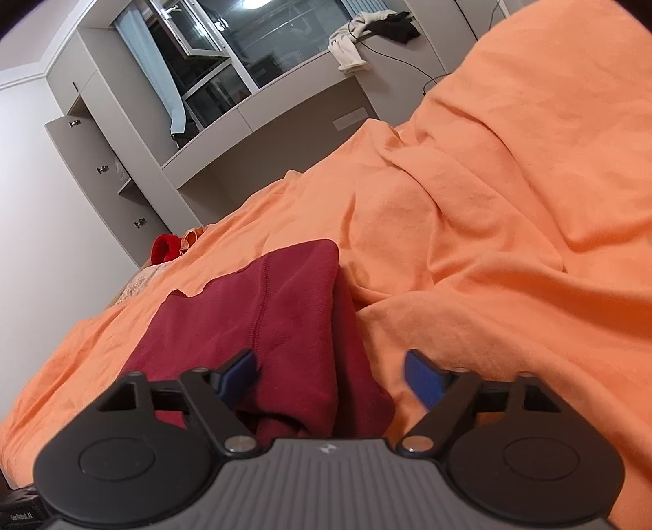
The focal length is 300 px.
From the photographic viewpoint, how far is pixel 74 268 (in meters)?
1.456

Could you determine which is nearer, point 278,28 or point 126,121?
point 126,121

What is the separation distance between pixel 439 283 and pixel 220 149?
182.4 centimetres

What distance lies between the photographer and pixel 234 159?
6.970 ft

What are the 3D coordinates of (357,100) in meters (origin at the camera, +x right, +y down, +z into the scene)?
(0.184, -1.248, 1.819)

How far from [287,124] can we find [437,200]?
6.764 ft

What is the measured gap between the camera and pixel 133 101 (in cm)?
154.9

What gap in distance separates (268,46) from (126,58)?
3.834 feet

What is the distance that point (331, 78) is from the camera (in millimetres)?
1363

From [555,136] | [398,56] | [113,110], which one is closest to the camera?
[555,136]

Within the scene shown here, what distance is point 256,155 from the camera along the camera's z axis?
82.83 inches

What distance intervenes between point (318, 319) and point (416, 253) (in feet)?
0.407

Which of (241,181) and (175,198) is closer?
(175,198)

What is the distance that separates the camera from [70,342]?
2.116 ft

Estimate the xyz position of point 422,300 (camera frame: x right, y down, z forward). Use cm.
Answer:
(5.0, 0.9, 16.2)

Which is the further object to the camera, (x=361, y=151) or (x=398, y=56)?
(x=398, y=56)

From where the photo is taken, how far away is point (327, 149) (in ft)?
6.721

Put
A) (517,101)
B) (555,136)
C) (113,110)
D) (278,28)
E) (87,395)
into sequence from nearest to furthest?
(555,136), (517,101), (87,395), (113,110), (278,28)

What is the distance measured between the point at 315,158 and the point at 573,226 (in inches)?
84.72

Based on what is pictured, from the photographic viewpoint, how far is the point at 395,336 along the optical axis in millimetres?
168

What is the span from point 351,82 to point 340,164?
171.1 cm

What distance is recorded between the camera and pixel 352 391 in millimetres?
121

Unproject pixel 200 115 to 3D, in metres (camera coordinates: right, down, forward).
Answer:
(-1.072, -1.383, 2.076)
